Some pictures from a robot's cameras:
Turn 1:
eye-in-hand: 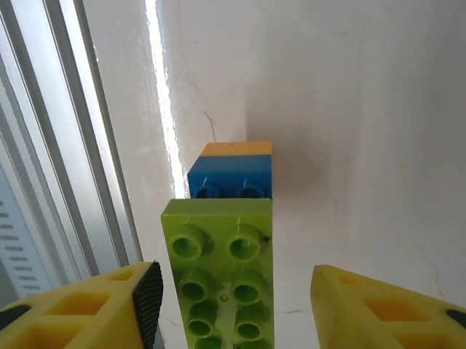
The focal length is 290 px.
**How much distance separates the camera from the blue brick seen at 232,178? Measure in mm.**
about 103 millimeters

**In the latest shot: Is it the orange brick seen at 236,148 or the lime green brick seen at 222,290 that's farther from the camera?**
the orange brick

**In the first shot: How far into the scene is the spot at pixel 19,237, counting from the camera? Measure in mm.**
about 237 millimeters

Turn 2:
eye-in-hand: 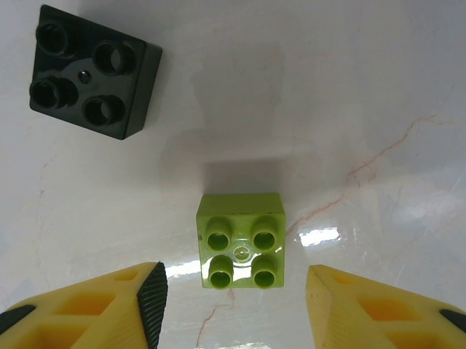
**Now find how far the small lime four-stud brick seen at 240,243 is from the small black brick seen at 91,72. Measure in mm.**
about 74 millimeters

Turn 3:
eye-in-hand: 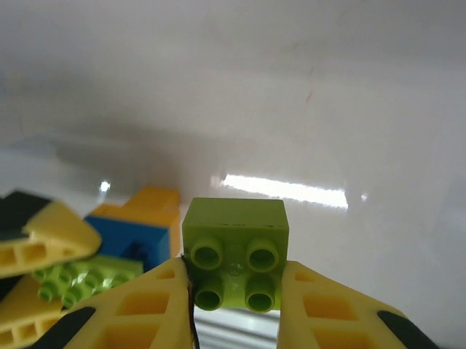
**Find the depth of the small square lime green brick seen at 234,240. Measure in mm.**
about 86 millimeters

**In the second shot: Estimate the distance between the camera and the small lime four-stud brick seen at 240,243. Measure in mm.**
about 102 millimeters

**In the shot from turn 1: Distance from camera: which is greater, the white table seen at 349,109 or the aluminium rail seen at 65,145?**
the aluminium rail

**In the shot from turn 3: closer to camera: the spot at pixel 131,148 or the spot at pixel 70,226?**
the spot at pixel 70,226

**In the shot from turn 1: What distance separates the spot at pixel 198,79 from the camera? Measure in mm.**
about 167 millimeters

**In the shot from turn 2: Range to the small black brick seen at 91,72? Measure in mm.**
about 86 millimeters

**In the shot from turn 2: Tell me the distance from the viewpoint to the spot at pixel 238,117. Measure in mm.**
about 108 millimeters

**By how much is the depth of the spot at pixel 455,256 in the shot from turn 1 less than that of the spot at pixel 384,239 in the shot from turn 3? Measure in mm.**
30 millimeters

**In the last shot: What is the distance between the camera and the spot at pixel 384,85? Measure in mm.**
about 185 millimeters

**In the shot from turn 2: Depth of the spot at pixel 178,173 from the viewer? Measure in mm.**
about 115 millimeters

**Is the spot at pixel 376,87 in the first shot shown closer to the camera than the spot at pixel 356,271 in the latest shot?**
yes

